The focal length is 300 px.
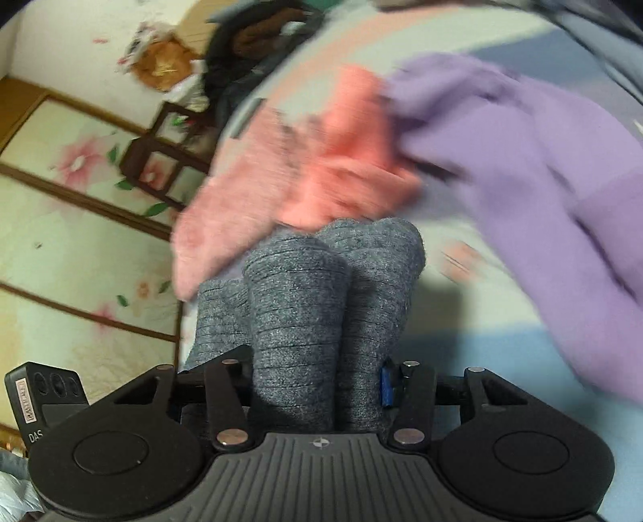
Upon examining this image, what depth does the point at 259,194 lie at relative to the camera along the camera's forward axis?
42.2 cm

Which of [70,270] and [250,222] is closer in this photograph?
[250,222]

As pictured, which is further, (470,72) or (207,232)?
(207,232)

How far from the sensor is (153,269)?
1712mm

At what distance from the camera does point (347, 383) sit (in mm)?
106

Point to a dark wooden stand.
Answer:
[165,157]

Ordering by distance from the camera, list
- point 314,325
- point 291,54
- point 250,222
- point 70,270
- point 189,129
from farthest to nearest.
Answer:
1. point 189,129
2. point 70,270
3. point 291,54
4. point 250,222
5. point 314,325

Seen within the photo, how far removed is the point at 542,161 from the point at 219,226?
0.478 metres

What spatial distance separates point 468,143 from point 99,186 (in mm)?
2096

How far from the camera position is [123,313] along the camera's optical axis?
4.846 ft

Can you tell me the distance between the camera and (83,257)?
133.4cm

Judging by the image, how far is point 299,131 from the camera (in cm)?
43.9

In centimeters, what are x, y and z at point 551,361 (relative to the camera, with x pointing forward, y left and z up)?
(15.0, -15.2, -5.4)

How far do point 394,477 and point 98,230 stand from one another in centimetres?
201.1

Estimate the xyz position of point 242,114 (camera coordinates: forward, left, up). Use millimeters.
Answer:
(880, 275, 567)

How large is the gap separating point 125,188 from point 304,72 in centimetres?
164.9

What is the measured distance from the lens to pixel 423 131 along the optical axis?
246 millimetres

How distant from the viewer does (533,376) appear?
157 mm

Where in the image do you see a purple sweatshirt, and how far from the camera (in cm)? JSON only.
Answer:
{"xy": [543, 169], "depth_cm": 15.9}
